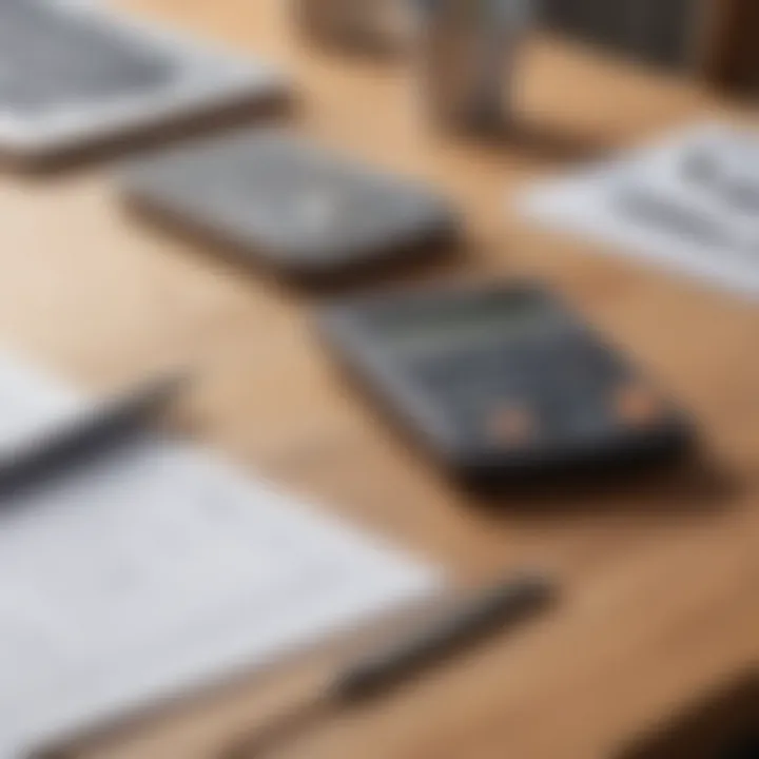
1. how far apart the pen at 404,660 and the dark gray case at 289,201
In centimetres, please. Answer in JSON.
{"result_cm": 32.8}
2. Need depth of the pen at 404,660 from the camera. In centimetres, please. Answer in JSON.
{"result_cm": 87.8}
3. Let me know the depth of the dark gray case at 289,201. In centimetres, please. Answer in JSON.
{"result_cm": 116.1}
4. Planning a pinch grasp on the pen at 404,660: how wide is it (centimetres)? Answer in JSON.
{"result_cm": 1.1}
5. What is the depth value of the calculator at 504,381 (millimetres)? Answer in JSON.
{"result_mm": 1005}
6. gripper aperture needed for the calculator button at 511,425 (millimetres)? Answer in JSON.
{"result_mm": 13}
